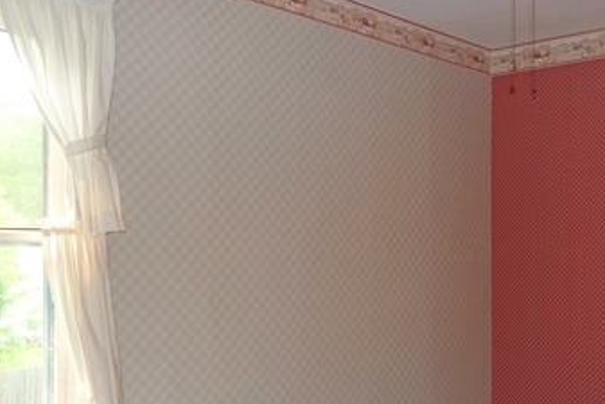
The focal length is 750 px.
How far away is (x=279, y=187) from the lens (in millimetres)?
3996

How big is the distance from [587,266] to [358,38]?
205cm

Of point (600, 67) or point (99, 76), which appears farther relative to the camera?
point (600, 67)

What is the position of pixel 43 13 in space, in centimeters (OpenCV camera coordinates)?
(-103, -75, 319)

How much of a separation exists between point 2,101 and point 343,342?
84.2 inches

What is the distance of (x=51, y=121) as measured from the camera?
317cm

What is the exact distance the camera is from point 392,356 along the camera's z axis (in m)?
4.51

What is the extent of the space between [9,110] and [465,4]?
250cm

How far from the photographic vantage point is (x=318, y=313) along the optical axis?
414 centimetres

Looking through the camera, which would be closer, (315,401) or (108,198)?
(108,198)

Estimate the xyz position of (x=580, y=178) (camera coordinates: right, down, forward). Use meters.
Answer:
(1.81, -0.15, 4.76)

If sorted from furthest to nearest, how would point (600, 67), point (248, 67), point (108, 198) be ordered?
point (600, 67)
point (248, 67)
point (108, 198)

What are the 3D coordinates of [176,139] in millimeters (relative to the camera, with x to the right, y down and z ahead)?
(-578, -288, 3610)

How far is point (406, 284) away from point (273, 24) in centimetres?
175

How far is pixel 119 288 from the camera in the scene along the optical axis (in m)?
3.36

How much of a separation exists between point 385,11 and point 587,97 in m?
1.45

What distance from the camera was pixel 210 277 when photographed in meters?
3.68

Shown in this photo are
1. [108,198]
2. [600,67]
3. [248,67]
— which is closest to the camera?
[108,198]

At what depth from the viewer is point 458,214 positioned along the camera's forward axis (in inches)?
198

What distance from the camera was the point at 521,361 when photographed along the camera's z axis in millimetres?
5003

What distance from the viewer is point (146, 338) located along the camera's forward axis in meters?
3.43

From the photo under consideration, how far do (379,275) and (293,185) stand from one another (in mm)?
841

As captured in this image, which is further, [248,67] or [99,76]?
[248,67]
